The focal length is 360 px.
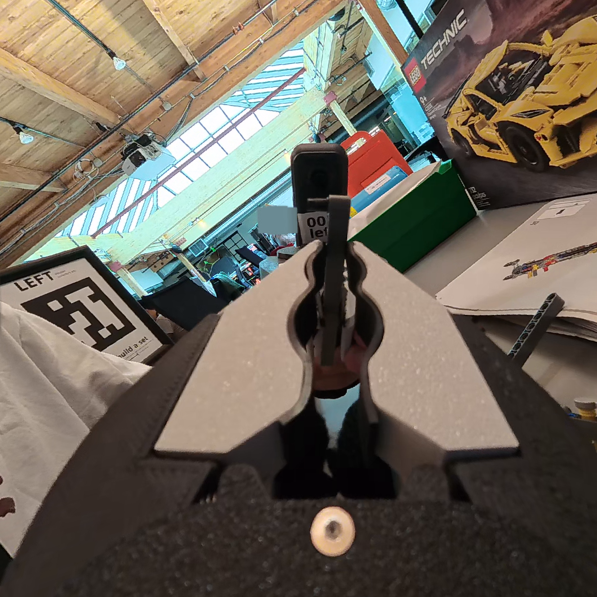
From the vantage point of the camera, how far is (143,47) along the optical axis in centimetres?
412.3

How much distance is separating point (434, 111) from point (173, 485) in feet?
1.953

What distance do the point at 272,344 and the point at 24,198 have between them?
6147 mm

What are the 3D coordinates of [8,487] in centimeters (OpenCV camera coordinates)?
(-20.8, 13.7, 30.0)

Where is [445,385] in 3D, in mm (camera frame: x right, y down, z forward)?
(31, 18, 73)

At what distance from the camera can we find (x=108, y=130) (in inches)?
192.51

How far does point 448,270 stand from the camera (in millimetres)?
465

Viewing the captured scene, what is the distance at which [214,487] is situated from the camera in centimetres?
6.4

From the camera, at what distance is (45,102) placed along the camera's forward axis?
13.127 ft

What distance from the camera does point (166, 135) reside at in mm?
5122

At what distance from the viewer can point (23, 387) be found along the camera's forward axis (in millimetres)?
357

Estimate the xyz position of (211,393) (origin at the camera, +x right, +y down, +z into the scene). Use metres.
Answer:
(-0.017, 0.019, 0.078)

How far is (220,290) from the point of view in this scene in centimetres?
467.1

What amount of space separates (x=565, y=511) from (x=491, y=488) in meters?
0.011

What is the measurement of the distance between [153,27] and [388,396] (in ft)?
16.670

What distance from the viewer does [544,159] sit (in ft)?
1.256
